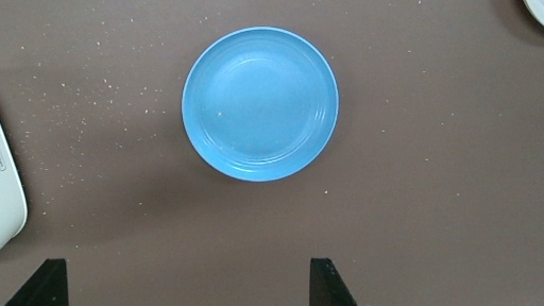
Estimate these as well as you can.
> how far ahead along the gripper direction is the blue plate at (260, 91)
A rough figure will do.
Something like 37 centimeters.
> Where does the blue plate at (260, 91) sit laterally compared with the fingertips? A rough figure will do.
For the blue plate at (260, 91): 7 centimeters right.
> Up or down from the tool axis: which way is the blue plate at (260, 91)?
You'd move up.
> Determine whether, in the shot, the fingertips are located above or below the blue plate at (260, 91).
The fingertips appear below the blue plate at (260, 91) in the shot.
